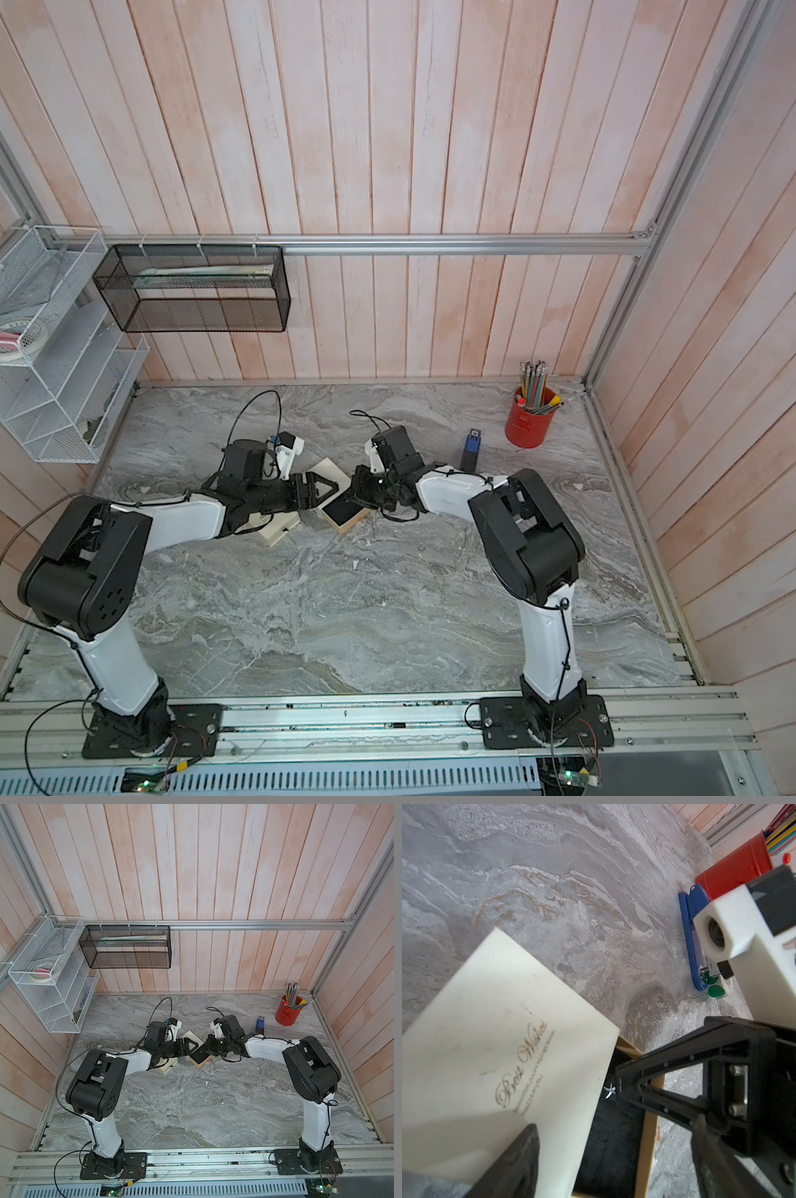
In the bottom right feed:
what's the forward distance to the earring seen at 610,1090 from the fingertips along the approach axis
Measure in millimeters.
Approx. 46 mm.
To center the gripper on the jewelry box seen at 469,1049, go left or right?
The jewelry box seen at 469,1049? left.
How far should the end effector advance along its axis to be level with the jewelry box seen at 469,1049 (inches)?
0.4 in forward.
